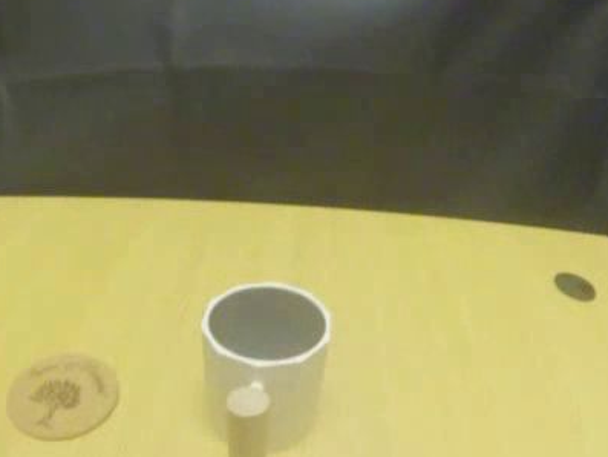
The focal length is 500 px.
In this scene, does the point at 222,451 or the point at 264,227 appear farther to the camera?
the point at 264,227

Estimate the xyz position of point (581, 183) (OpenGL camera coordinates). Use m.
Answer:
(0.413, 0.090, -0.649)

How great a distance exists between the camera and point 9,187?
710mm

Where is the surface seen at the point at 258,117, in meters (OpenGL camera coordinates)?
(-0.057, 0.170, -0.647)

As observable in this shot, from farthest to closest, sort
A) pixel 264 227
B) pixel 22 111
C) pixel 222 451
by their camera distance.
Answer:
1. pixel 22 111
2. pixel 264 227
3. pixel 222 451

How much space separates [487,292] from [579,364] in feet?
0.43

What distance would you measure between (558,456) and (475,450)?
0.07m

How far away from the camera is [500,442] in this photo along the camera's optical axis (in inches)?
11.81

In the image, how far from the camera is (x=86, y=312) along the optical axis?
0.40m

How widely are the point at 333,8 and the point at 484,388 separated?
0.52 metres

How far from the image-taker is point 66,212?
1.906 ft

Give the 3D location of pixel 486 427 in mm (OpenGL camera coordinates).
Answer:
(137, -154, -313)

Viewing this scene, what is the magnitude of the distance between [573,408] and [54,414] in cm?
39.6

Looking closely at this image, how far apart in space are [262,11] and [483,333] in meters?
0.50

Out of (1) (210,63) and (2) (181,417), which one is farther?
(1) (210,63)

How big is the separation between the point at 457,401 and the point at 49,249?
0.44 metres

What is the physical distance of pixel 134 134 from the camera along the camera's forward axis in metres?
0.67

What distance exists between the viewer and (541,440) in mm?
300

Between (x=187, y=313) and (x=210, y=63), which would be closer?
(x=187, y=313)

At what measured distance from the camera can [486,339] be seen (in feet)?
1.33

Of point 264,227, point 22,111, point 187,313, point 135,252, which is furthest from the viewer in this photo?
point 22,111

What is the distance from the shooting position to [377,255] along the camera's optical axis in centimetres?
52.7

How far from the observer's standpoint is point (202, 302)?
0.43 meters
